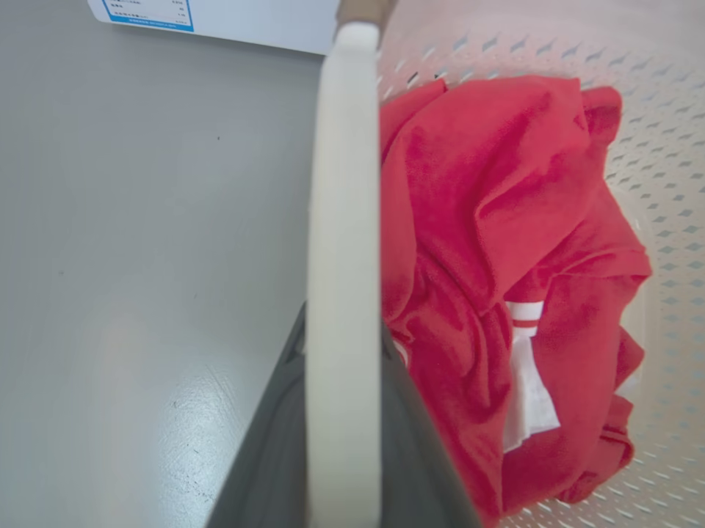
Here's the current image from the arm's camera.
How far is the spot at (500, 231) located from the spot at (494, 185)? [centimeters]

1.7 cm

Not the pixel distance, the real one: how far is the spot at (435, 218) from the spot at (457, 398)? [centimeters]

7.2 cm

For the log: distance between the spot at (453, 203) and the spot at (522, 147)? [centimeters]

3.0 cm

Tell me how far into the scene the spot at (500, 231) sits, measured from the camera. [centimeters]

13.0 cm

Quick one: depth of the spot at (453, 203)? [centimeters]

13.3 cm

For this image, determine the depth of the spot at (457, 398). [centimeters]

14.4 cm

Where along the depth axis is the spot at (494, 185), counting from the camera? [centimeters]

12.7 cm

